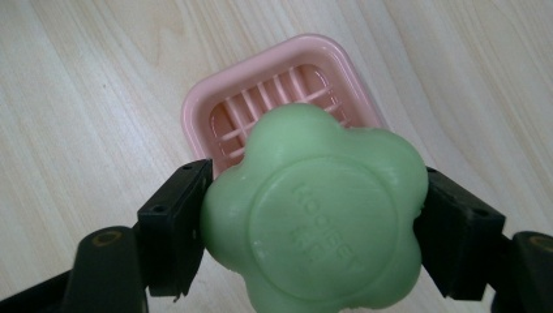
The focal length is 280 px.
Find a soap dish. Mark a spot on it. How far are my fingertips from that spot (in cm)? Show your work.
Where the fingertips would meet: at (298, 172), depth ≈ 11.2 cm
Soap dish: at (300, 72), depth ≈ 14.7 cm
Forward = object depth − fingertip depth = 14.7 − 11.2 = 3.5 cm
Right of the fingertips ≈ 0.4 cm
Down from the fingertips ≈ -5.0 cm
Straight-line distance = √(forward² + right² + down²) = √(3.5² + 0.4² + (-5.0)²) = 6.1 cm
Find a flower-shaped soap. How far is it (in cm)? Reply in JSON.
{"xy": [312, 209], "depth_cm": 6.0}
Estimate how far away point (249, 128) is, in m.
0.149
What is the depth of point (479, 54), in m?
0.166
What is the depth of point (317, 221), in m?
0.060
